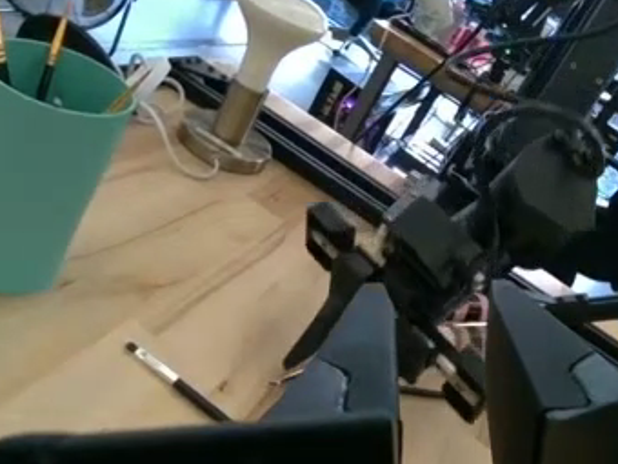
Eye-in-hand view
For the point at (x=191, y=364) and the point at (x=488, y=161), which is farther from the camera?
the point at (x=488, y=161)
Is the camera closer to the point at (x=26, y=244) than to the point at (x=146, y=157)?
yes
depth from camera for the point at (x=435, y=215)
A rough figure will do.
14 inches
